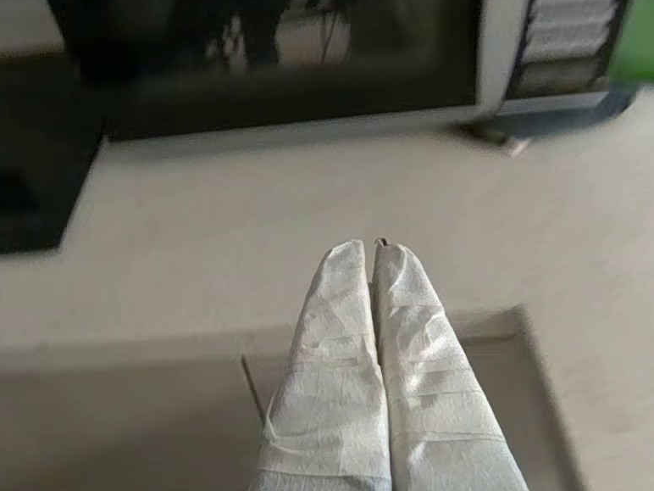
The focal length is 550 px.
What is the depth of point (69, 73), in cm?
68.0
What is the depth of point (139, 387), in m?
0.48
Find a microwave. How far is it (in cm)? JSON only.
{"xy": [211, 60], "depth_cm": 49.8}
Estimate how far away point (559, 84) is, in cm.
51.1
